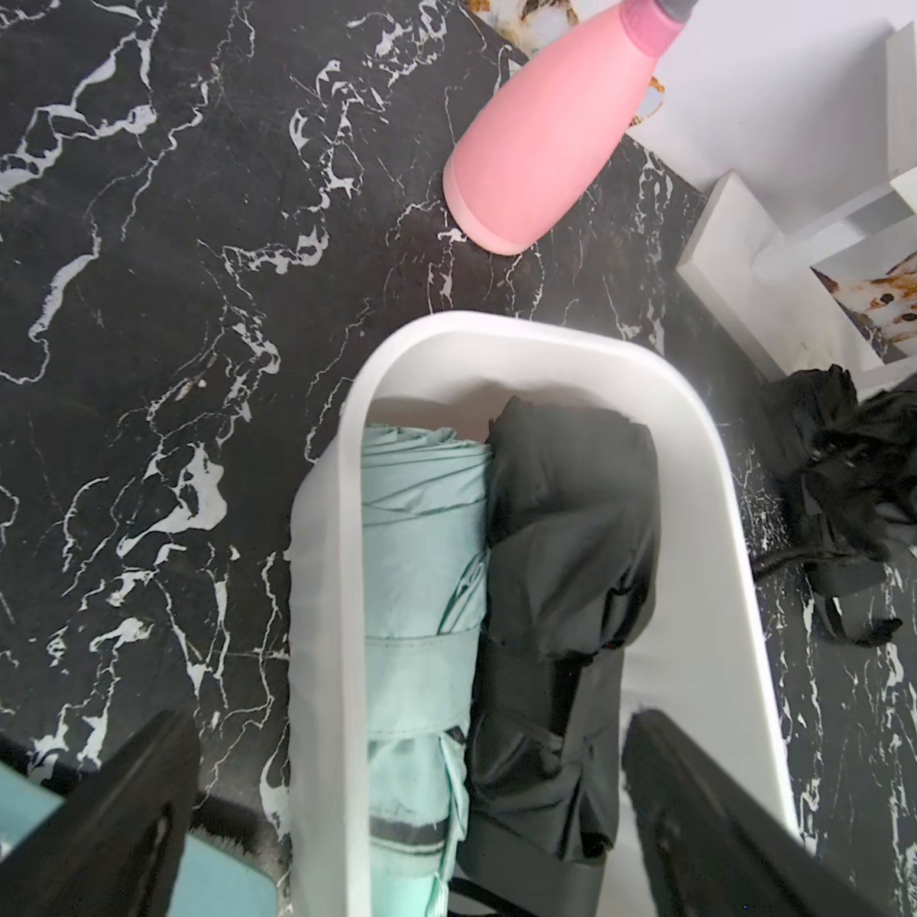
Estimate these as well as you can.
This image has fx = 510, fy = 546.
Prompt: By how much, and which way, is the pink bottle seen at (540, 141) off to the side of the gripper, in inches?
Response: 2.7in to the right

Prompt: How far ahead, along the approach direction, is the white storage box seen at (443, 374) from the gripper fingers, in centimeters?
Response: 11.2cm

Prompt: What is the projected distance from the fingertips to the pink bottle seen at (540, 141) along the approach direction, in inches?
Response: 10.5in

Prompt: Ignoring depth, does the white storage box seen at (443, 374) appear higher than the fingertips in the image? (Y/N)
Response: Y

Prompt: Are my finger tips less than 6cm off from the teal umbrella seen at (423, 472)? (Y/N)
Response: N

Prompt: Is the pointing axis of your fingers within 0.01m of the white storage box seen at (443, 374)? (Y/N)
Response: N

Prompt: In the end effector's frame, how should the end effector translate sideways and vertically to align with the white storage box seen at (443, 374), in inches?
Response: 0.4in to the right and 1.1in up

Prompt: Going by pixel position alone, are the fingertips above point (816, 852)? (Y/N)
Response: Y

